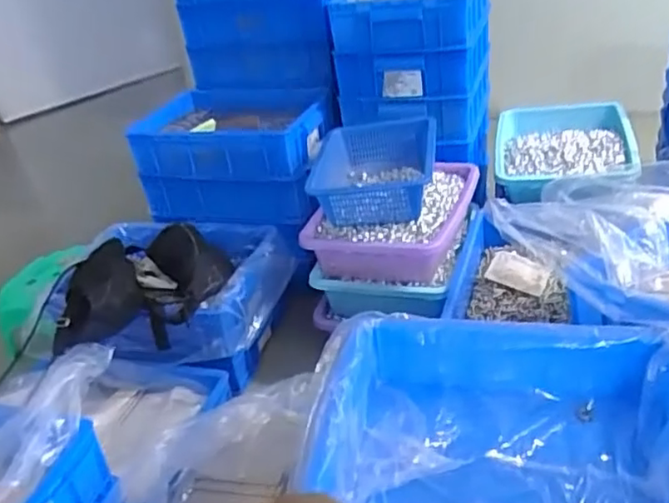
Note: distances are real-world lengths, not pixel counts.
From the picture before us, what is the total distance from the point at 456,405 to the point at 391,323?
0.138 metres

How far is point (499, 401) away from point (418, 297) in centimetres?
34.4

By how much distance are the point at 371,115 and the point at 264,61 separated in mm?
280

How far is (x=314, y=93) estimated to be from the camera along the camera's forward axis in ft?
4.810

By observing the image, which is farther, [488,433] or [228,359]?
[228,359]

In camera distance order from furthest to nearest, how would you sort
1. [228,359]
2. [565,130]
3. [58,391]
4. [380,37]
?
[565,130]
[380,37]
[228,359]
[58,391]

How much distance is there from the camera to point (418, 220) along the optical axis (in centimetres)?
113.6

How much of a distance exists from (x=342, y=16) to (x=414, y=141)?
29.6 centimetres

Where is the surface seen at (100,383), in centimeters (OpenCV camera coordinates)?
(-44.6, 25.1, 118.0)

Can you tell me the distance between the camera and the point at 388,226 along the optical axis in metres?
1.145

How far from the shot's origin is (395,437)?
2.613ft

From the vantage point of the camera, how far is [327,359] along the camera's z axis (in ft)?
2.532

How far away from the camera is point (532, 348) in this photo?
0.790 metres

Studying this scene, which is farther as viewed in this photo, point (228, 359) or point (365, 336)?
point (228, 359)

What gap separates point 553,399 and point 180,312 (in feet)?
2.143

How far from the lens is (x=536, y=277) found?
3.878 ft

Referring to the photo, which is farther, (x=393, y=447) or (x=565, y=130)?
(x=565, y=130)

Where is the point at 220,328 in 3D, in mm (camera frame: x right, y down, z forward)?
(-209, 141, 1134)

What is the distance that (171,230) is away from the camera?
127.3cm

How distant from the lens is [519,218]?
3.283 ft

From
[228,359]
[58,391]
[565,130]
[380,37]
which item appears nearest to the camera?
[58,391]

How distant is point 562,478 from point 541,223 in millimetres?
413

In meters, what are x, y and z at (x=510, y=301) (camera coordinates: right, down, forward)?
(0.330, 0.094, 1.162)
